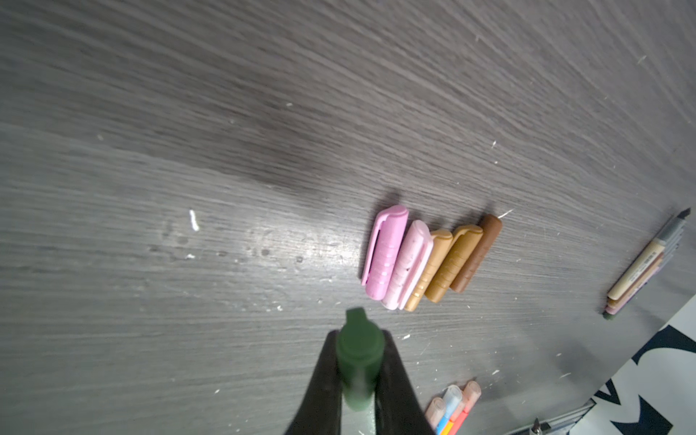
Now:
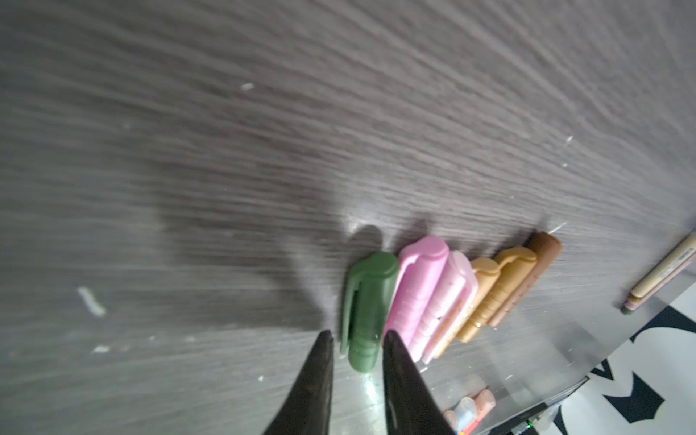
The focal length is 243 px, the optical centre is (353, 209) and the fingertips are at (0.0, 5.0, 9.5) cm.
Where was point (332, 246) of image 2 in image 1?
[331, 204]
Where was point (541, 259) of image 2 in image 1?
[487, 233]
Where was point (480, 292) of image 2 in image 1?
[438, 253]
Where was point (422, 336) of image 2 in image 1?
[396, 286]
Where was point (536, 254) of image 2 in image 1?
[482, 229]
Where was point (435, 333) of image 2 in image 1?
[405, 283]
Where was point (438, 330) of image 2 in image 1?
[407, 280]
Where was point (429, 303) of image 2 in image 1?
[398, 255]
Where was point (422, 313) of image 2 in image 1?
[394, 263]
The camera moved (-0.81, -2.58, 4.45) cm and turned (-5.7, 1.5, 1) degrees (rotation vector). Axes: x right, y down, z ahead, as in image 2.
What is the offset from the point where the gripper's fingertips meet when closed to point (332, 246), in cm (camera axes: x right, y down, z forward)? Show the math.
Match in image 1: (331, 204)
Lens distortion: small
With the camera's turn undone = (331, 204) rotated by (5.7, -1.5, -1) degrees = (324, 180)
Parallax in y = 180 − 246 = -66 px
Pixels from centre = 180 − 209 = -29 px
Depth = (focal length × move down − pixels from centre × move ahead) ÷ parallax = (243 × (-2.58) − (-29) × 4.45) ÷ (-66) = (-626.94 − (-129.05)) ÷ (-66) = -497.89 ÷ (-66) = 7.5 cm
Right of the camera = (x − centre x) × depth ÷ focal length = (332 − 353) × 7.5 ÷ 243 = -0.6 cm
Down from the camera = (y − centre y) × depth ÷ focal length = (246 − 209) × 7.5 ÷ 243 = 1.1 cm
Offset = (right, down, depth) − fingertips = (-0.6, 1.1, 7.5) − (0.0, 5.0, 9.5) = (-0.6, -3.9, -2.0) cm
Between the fingers? no
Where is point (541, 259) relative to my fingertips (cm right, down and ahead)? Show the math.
Match in image 1: (487, 233)
Lens distortion: small
With the camera's turn undone = (487, 233) rotated by (5.7, -1.5, -1) degrees = (478, 206)
Parallax in x = 478 − 541 = -63 px
Pixels from centre = 478 − 353 = 125 px
Depth = (focal length × move right − pixels from centre × move ahead) ÷ parallax = (243 × (-0.81) − 125 × 4.45) ÷ (-63) = (-196.83 − 556.25) ÷ (-63) = -753.08 ÷ (-63) = 12.0 cm
Right of the camera ≈ 9.2 cm
Down from the camera ≈ 2.3 cm
Offset = (right, down, depth) − fingertips = (9.2, 2.3, 12.0) − (0.0, 5.0, 9.5) = (9.2, -2.7, 2.5) cm
Between the fingers? no
